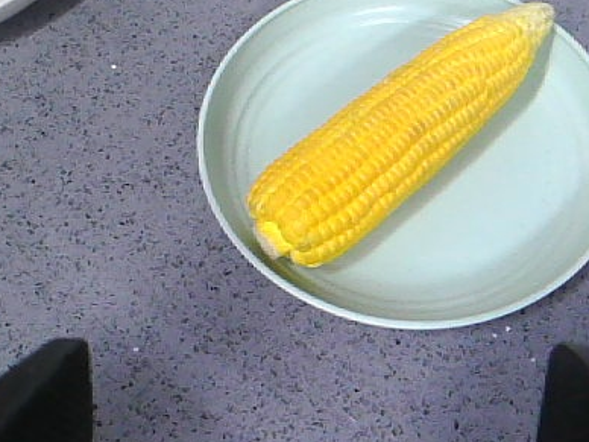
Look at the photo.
Input: please estimate depth for the surface at column 53, row 173
Output: about 34.4 centimetres
Input: Which is closer to where the photo was taken from, the surface at column 384, row 67 or the surface at column 120, row 306?
Output: the surface at column 120, row 306
Input: Say the depth of the surface at column 463, row 155.
Output: about 33.0 centimetres
Input: The surface at column 120, row 306 is how far from the surface at column 53, row 173?
Output: about 7.6 centimetres
Input: At what distance from the camera does the surface at column 222, row 298 appear?
Output: about 30.8 centimetres
